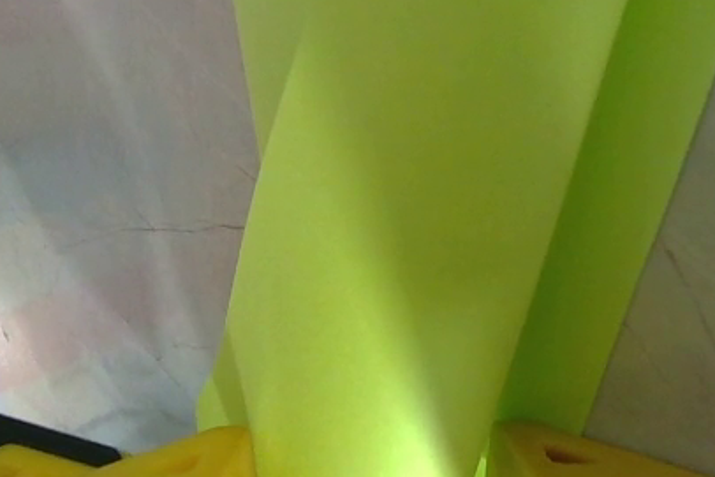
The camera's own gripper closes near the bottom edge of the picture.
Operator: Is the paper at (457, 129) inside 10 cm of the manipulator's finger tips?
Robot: Yes
